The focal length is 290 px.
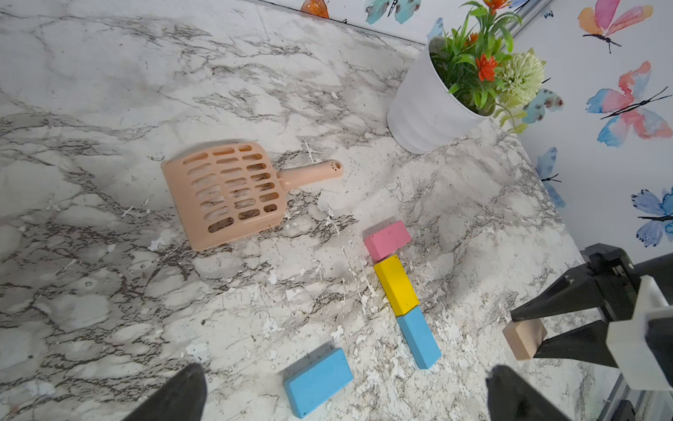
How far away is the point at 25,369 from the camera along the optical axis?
7.46 inches

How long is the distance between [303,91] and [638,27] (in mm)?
702

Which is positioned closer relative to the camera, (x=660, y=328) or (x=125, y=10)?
(x=660, y=328)

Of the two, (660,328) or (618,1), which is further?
(618,1)

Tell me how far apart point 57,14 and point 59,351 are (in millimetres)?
289

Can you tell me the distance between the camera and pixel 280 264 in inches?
11.53

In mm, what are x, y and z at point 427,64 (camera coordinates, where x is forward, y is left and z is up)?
(366, -117, 174)

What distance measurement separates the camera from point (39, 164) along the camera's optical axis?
0.768 feet

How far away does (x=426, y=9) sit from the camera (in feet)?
1.984

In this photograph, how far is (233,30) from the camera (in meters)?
0.387

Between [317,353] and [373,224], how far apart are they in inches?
6.26

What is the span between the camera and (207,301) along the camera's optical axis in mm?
251

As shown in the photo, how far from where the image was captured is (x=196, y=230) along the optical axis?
0.847 ft

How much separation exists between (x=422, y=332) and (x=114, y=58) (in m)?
0.418

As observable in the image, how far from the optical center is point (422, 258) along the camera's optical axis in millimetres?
388

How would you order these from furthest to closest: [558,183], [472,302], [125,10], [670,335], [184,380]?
1. [558,183]
2. [472,302]
3. [125,10]
4. [670,335]
5. [184,380]

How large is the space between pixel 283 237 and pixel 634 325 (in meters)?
0.272

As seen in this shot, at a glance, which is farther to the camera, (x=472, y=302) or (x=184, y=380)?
(x=472, y=302)

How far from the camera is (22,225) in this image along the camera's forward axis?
0.706 ft

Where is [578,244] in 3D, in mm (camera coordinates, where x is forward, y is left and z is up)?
(698, -599, -79)

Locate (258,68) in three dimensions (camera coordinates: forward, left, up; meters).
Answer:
(0.382, 0.100, 0.173)

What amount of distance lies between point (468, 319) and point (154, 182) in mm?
398

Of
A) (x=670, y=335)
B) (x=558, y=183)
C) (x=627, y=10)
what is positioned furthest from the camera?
(x=558, y=183)
